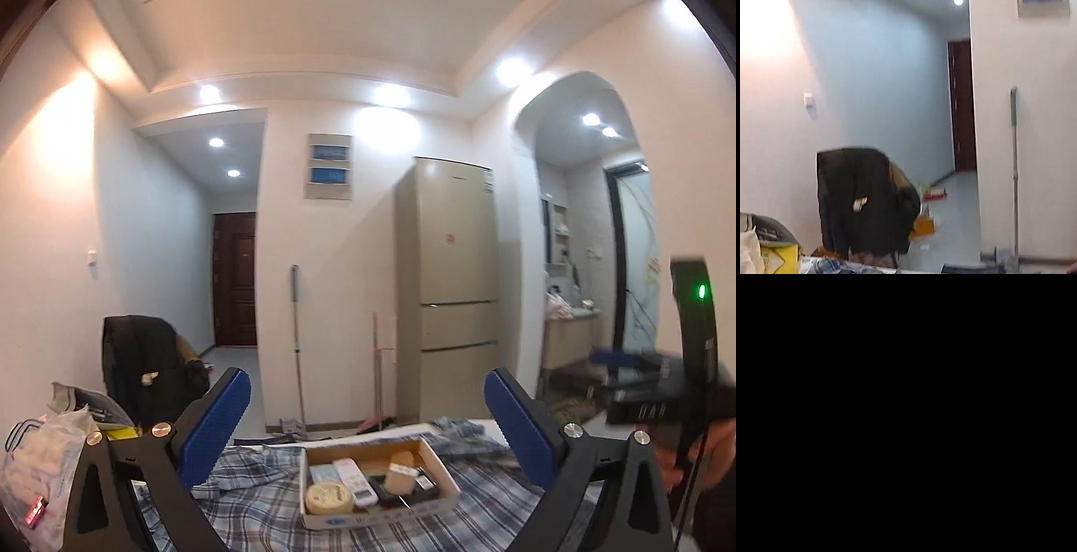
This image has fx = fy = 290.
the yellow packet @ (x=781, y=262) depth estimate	67 cm
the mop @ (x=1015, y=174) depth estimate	174 cm
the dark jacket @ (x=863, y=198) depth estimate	172 cm
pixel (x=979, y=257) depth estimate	199 cm
